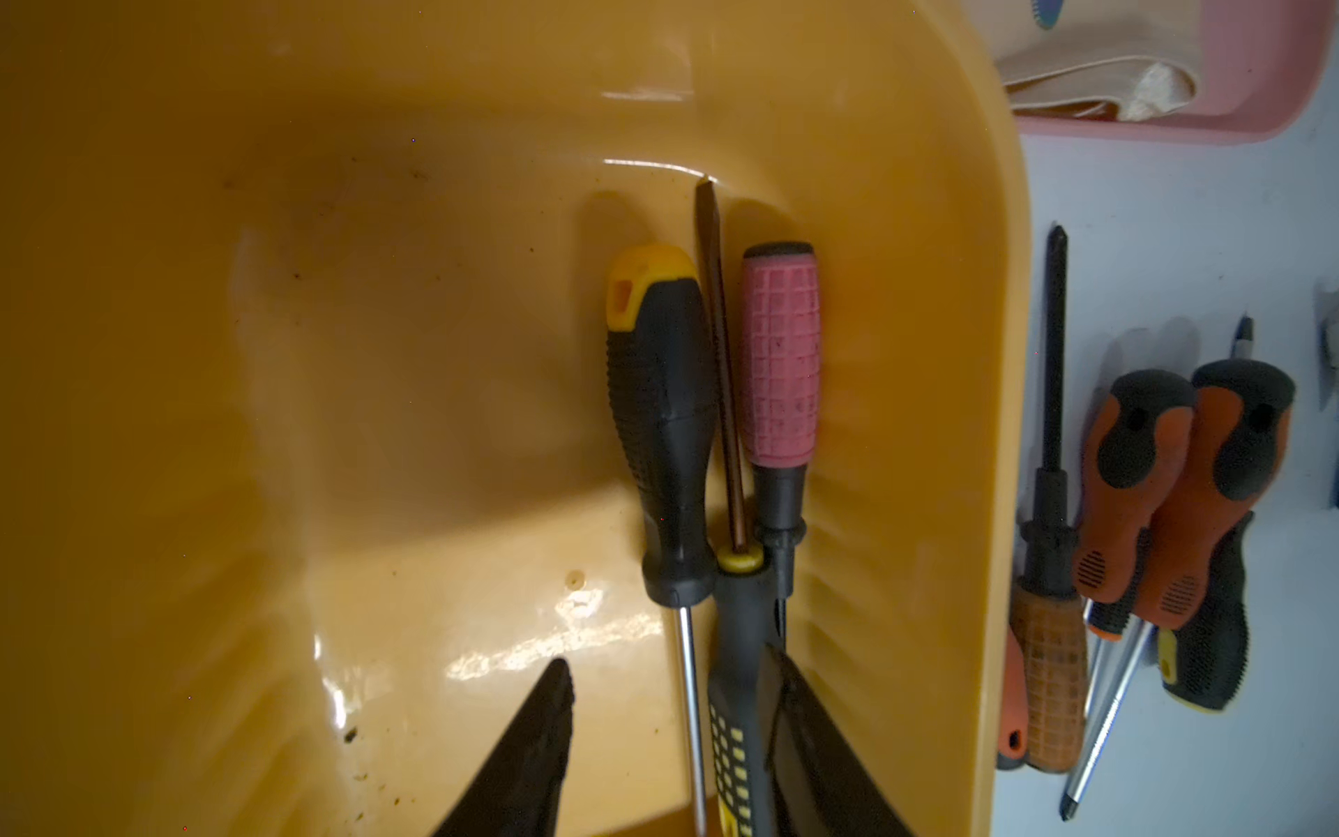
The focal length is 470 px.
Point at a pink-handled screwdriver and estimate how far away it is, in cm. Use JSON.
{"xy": [778, 423], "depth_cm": 12.3}
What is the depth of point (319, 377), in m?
0.110
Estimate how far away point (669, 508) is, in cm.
11.9
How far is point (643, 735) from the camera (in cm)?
14.8
